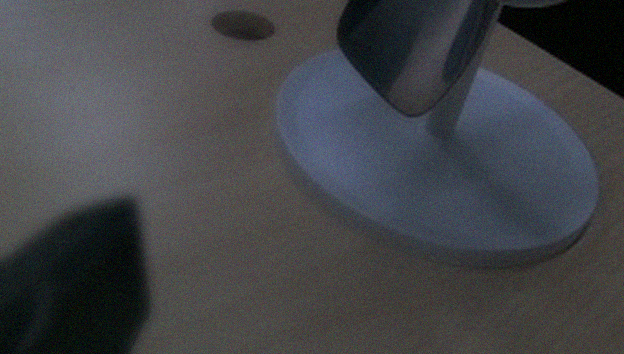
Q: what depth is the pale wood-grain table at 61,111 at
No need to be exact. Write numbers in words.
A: Thirty-two centimetres
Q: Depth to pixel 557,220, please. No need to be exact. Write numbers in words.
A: Thirty centimetres
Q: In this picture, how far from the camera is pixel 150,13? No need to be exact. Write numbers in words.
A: Forty-two centimetres
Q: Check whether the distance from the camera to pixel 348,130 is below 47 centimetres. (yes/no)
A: Yes
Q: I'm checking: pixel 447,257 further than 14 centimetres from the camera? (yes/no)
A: Yes
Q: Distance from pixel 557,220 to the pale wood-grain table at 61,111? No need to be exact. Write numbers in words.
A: Twenty-nine centimetres
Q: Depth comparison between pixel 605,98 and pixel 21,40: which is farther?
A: Pixel 605,98
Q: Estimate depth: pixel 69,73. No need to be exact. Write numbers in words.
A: Thirty-four centimetres
